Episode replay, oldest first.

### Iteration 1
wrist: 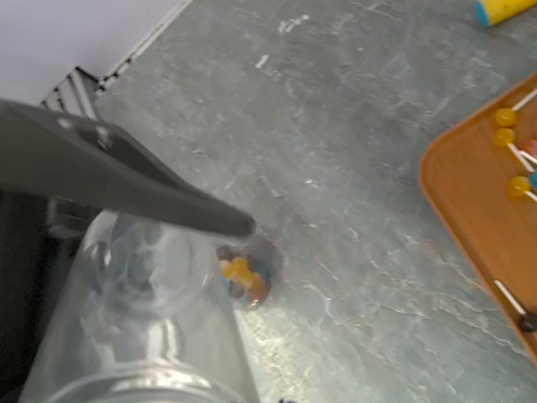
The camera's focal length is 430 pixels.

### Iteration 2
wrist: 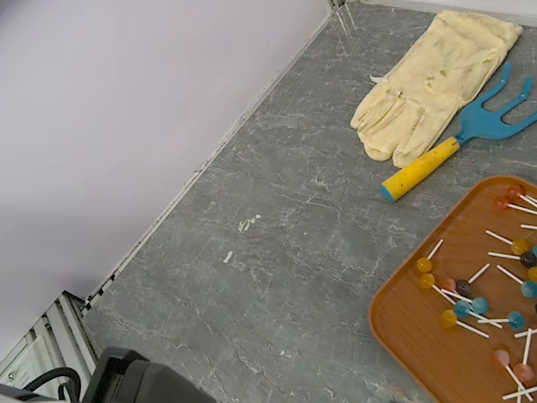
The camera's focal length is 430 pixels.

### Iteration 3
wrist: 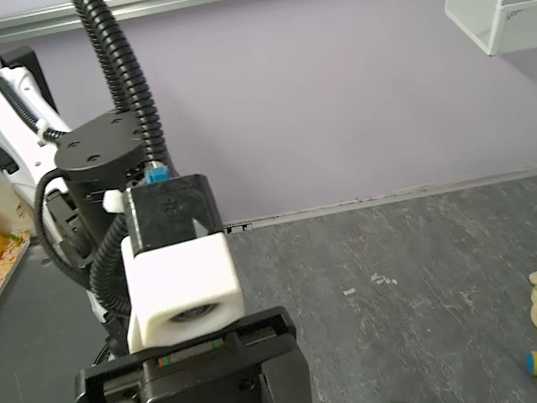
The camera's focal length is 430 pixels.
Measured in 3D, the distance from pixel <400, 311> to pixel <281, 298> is 170 mm.
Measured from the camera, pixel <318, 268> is 702 mm away.
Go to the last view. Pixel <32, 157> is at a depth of 339 mm.
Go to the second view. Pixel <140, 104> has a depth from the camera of 679 mm.
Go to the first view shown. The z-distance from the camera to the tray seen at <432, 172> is 393 mm.
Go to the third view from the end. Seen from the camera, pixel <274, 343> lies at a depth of 419 mm.
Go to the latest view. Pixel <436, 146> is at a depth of 782 mm.
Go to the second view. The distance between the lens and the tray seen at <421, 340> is 440 mm.
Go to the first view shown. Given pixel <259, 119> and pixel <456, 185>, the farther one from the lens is pixel <259, 119>.
